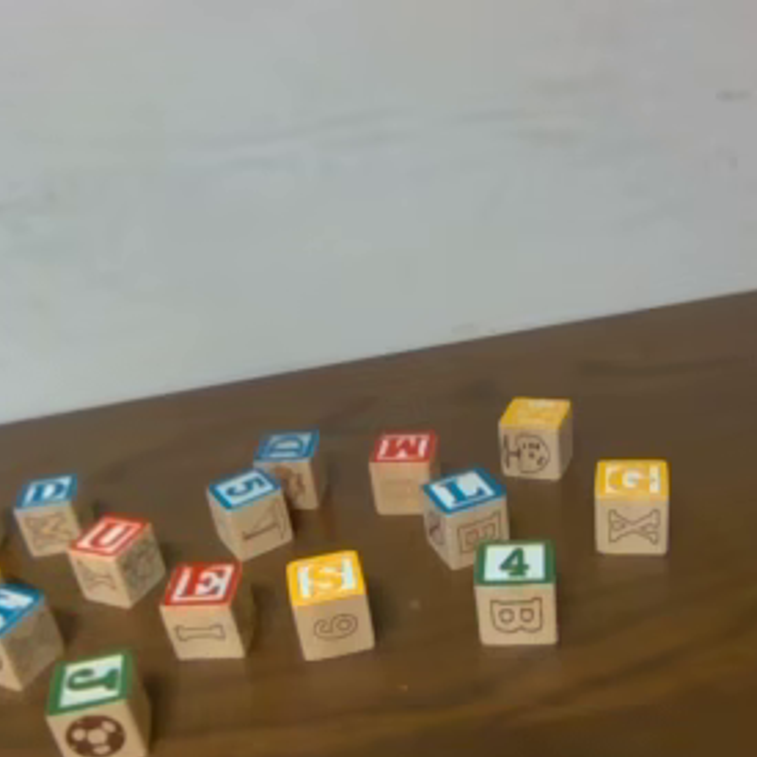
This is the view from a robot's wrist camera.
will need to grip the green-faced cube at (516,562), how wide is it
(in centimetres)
approximately 2.9 cm
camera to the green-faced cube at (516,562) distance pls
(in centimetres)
approximately 34.9 cm
